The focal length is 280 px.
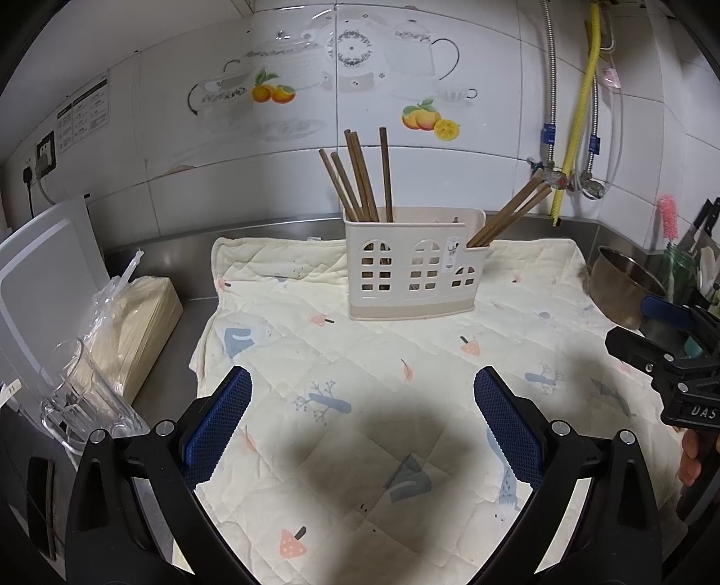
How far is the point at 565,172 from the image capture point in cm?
41.7

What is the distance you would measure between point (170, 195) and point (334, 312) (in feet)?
1.115

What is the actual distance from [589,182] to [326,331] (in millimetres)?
590

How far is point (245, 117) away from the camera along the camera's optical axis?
12.76 inches

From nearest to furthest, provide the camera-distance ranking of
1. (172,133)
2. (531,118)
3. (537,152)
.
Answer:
(172,133) → (531,118) → (537,152)

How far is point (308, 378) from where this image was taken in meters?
0.296

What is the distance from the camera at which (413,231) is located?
1.025ft

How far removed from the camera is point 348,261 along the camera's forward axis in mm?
341

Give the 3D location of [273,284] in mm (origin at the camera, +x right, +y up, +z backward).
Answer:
(-140, 10, -421)

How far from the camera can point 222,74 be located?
10.87 inches

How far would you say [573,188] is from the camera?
1.459ft

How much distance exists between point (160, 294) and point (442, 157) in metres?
0.502

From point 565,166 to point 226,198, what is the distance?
25.33 inches

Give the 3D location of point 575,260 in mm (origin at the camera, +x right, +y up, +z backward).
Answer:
(488, 70, -496)

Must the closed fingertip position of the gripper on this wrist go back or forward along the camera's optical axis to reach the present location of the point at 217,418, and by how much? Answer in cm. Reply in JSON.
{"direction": "back", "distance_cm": 5.4}

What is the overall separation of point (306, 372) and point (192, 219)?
320 millimetres

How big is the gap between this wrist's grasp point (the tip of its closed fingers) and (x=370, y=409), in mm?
159

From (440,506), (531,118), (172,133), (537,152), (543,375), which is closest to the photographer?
(440,506)

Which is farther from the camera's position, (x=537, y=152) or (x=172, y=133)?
(x=537, y=152)

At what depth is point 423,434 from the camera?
237 mm

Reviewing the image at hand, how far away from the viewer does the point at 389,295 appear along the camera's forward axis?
36.5cm

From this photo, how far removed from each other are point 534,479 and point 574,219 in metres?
0.648

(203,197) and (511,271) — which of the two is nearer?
(203,197)

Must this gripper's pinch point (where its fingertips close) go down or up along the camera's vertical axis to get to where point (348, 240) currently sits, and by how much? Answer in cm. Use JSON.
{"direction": "up", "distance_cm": 9.4}

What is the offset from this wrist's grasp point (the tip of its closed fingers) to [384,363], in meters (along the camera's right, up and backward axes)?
(0.025, -0.051, -0.186)

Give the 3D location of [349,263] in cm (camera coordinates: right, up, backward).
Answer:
(-1.6, 3.4, -34.2)

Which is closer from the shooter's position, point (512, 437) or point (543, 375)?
point (512, 437)
